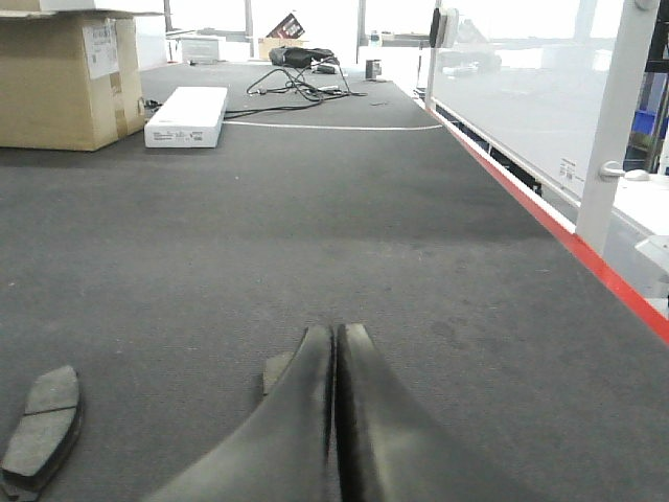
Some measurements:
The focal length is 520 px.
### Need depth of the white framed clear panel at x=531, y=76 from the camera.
93.1cm

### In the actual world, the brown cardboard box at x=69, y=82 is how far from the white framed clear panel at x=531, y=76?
84.3cm

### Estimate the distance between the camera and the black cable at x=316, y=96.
185.9cm

